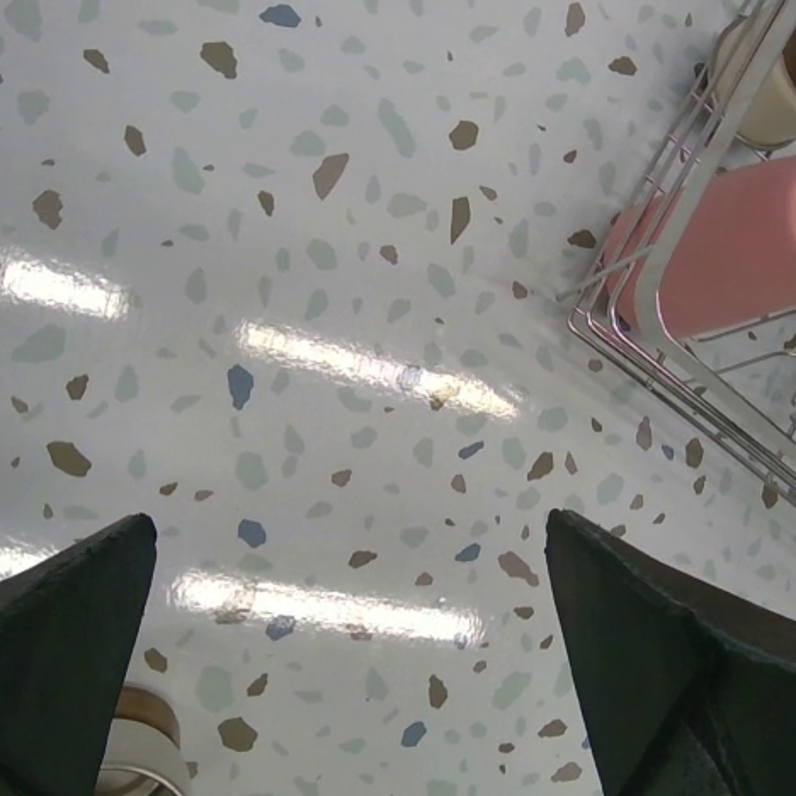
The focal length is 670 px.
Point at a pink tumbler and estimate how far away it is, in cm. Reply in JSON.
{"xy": [779, 230], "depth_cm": 26.5}
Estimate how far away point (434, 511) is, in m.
0.362
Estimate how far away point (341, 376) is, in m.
0.342
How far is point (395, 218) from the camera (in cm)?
34.8
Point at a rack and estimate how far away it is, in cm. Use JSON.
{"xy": [779, 386], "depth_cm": 43.7}
